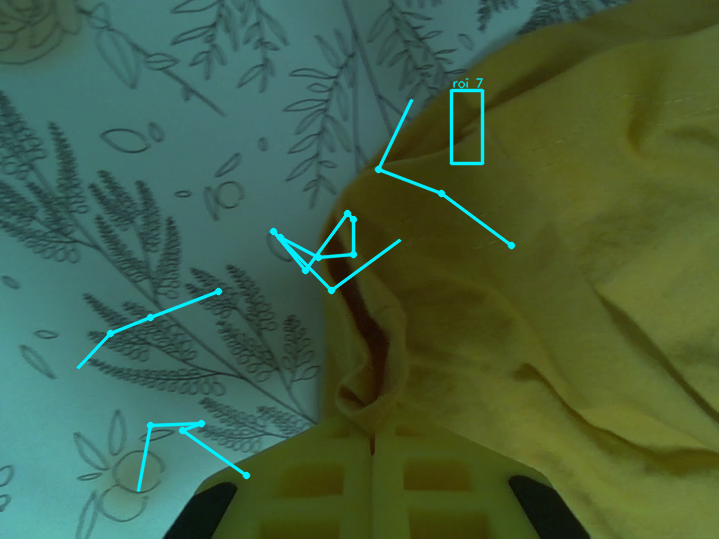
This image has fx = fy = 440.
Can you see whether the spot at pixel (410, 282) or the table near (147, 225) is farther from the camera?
The spot at pixel (410, 282)
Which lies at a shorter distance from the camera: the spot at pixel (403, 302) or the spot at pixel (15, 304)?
The spot at pixel (15, 304)
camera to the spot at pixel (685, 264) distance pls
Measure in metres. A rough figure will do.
0.14 m
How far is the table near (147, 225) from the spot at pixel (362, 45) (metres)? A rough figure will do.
0.07 m
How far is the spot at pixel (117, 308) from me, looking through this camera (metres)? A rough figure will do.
0.10 m
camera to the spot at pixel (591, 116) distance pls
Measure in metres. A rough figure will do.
0.12 m
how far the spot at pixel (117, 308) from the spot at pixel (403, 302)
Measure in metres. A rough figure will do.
0.07 m
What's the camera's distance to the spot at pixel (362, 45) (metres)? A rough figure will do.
0.10 m
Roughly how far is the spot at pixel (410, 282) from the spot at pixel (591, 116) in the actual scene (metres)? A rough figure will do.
0.07 m
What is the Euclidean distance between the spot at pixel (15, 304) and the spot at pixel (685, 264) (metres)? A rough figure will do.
0.19 m
